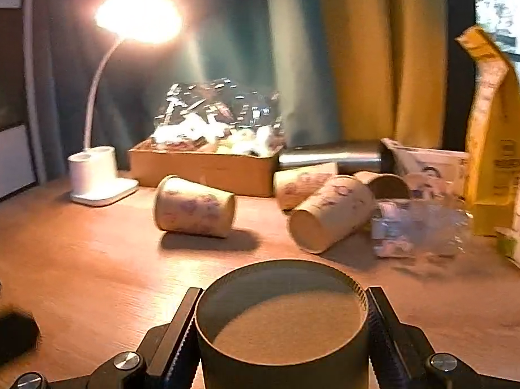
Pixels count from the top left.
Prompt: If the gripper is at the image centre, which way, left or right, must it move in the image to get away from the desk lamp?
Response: right

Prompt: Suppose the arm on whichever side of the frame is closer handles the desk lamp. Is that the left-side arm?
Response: yes

